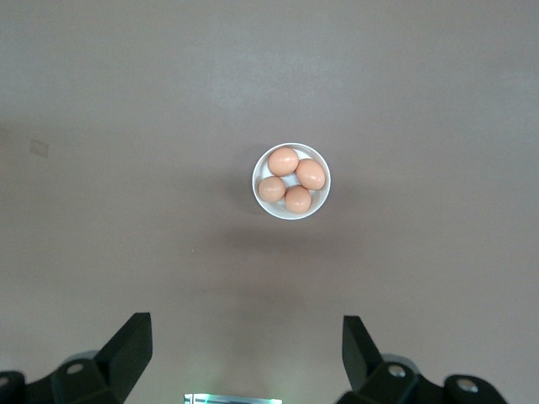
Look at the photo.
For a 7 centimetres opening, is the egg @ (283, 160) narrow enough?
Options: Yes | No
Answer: Yes
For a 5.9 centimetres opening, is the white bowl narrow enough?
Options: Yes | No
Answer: No
